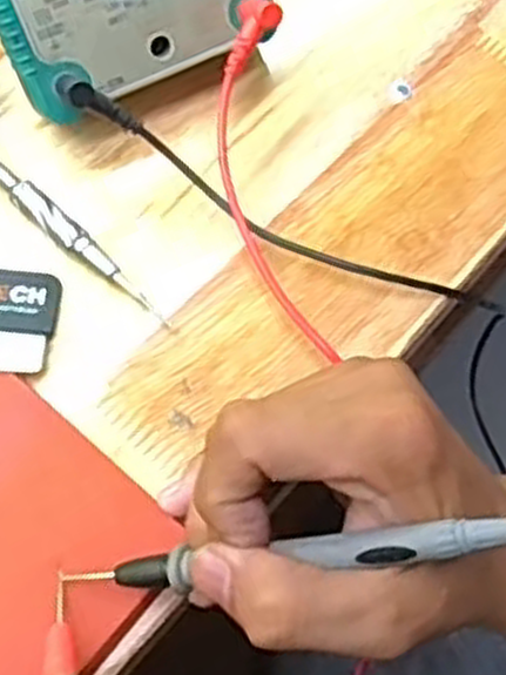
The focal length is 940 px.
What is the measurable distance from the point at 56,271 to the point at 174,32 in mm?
105

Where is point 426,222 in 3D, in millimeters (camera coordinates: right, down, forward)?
(70, -46, 374)

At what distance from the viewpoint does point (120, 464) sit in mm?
334

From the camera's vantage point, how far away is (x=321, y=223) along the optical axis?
1.224ft

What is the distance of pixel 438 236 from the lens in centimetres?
37.1

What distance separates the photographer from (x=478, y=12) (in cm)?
41.9

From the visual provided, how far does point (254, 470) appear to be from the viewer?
0.260m

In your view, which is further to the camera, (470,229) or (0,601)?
(470,229)

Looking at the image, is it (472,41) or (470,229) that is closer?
(470,229)

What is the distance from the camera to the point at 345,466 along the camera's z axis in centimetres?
26.1

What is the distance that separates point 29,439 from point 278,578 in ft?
0.365

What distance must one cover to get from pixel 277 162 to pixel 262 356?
86 millimetres

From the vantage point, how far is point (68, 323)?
0.352m

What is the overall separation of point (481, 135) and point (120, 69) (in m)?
0.154

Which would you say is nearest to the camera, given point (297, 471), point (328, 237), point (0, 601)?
point (297, 471)

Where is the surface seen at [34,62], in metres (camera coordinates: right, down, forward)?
(-0.083, -0.104, 0.353)

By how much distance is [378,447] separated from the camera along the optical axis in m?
0.262

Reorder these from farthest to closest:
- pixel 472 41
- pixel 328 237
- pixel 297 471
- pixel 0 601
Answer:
pixel 472 41
pixel 328 237
pixel 0 601
pixel 297 471

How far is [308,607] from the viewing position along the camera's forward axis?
0.260 metres

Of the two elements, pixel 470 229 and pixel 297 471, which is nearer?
pixel 297 471

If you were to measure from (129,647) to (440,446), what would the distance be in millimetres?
118

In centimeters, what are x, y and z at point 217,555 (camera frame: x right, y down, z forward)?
(-0.9, 6.0, 27.6)

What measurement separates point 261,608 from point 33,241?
0.570ft
